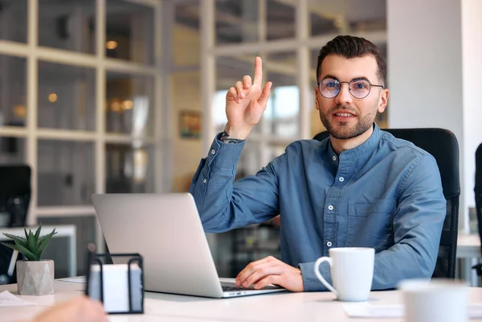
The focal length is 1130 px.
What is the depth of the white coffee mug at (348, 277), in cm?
205.7
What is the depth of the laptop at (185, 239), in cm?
215.8
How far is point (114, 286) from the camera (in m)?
1.989
